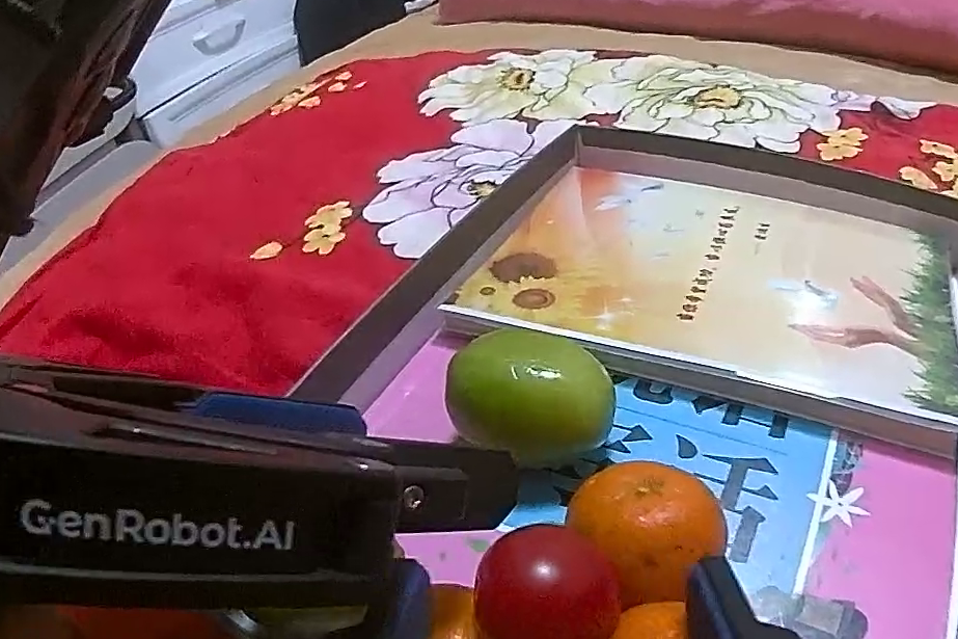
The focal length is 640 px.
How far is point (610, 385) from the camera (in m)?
0.19
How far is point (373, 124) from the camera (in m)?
0.42
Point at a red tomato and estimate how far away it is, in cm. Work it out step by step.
Pixel: (545, 592)
Endpoints: (474, 592), (618, 592)
Span in the image = 618 - 474 = 144 px
True span: about 3.1 cm
Distance = focal length * true span / span in the image = 640 * 3.1 / 144 = 13.8 cm
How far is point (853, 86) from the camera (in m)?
0.46
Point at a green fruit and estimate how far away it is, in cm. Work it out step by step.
Pixel: (532, 396)
Endpoints: (447, 385), (614, 413)
Span in the image = sqrt((614 - 447)^2 + (413 - 385)^2) = 169 px
True span: about 5.2 cm
Distance = focal length * true span / span in the image = 640 * 5.2 / 169 = 19.7 cm
